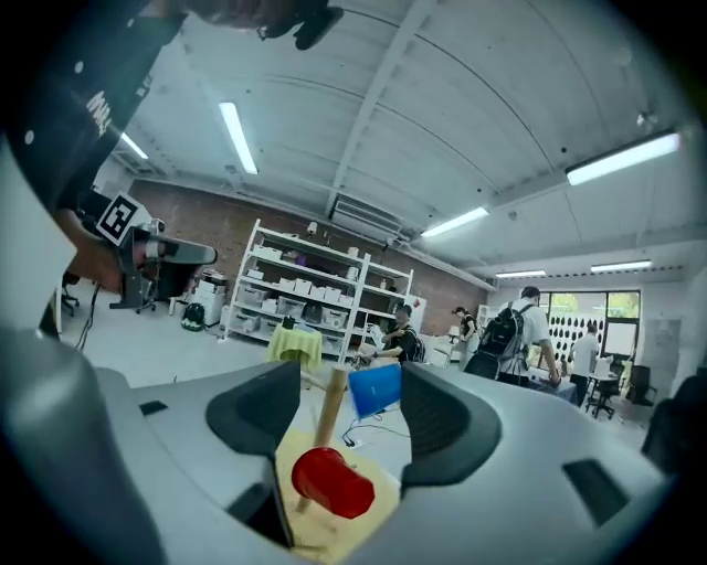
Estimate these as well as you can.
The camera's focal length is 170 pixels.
> In terms of depth, which comes first from the camera: the point at [295, 150] or the point at [418, 291]?
the point at [295, 150]
> Compared with the point at [393, 430], is the point at [391, 306] closer to the camera?
nope
> Determine the distance from the point at [433, 212] to the point at [295, 150]. (in cm)
244 cm
> Between the point at [433, 212] and the point at [288, 204], which is nearer the lens?
the point at [433, 212]
> How far away does the point at [200, 290] sit from the point where this was shot, in cm?
230 cm
> Please compute the straight-line distance between the point at [200, 290] and the point at [393, 430]. (in cm)
343 cm
